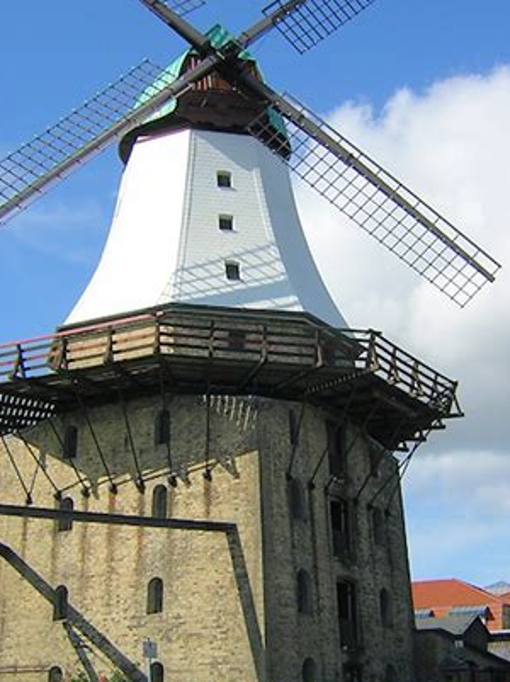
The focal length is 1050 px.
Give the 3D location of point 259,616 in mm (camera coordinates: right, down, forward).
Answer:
(110, 7209, 27225)

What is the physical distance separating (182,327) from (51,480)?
21.2 feet

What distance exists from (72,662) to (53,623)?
129 centimetres

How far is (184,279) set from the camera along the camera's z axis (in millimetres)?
31499

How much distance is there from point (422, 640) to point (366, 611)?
12.0ft

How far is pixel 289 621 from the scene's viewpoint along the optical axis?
2808cm

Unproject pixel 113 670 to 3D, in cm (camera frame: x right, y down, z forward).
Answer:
(-383, 890, 2814)

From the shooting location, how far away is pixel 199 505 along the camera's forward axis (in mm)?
28898

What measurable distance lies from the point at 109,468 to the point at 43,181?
9451 millimetres

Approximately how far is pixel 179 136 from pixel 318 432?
37.3 ft

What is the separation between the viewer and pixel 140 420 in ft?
99.9

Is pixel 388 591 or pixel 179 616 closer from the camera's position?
pixel 179 616

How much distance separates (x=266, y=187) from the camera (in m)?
35.3

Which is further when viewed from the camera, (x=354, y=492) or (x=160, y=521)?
(x=354, y=492)

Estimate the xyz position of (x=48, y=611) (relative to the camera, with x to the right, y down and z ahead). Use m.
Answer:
(-5.86, 7.67, 29.69)

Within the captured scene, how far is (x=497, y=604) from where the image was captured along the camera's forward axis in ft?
175

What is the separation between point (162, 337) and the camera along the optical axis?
29.7 meters

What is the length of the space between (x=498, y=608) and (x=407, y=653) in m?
21.2

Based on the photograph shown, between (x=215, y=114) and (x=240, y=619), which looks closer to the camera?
(x=240, y=619)

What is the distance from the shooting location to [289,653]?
27.8 metres

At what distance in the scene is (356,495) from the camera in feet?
108
